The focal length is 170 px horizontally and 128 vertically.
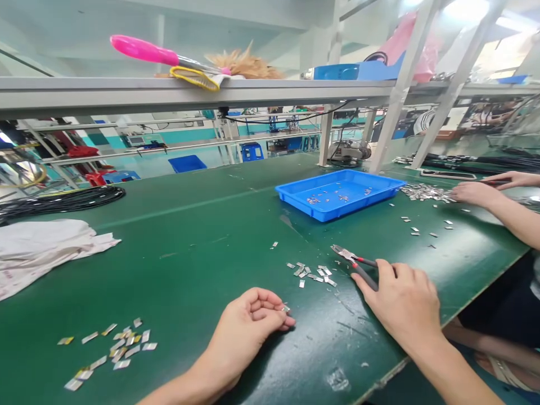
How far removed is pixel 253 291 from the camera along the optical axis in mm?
253

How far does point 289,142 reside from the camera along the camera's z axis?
435.6cm

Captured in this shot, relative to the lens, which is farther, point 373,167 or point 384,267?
point 373,167

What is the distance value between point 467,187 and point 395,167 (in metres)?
0.479

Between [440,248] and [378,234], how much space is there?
0.114m

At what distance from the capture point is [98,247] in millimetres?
437

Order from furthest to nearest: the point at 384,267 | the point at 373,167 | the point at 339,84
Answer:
the point at 373,167, the point at 339,84, the point at 384,267

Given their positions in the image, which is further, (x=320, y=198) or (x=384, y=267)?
(x=320, y=198)

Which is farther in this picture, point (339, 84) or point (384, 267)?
point (339, 84)

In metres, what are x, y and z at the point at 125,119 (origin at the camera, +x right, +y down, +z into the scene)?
(-1.970, -1.496, 2.355)

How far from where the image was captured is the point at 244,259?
0.377 m

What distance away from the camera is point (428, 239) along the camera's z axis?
1.294ft

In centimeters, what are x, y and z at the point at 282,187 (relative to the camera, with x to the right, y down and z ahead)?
(4.6, -6.8, 61.7)

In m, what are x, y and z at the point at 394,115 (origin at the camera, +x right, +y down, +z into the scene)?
(0.424, -0.392, 0.589)

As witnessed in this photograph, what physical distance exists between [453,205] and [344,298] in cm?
51.8

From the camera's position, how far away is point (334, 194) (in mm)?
634

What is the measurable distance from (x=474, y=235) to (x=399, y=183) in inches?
10.16

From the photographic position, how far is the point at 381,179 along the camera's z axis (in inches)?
25.89

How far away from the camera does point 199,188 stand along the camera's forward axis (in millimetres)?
794

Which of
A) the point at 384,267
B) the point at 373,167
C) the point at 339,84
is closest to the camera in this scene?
the point at 384,267

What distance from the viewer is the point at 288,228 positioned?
46.9 centimetres

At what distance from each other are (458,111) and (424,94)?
1.266 m

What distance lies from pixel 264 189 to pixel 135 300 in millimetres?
559
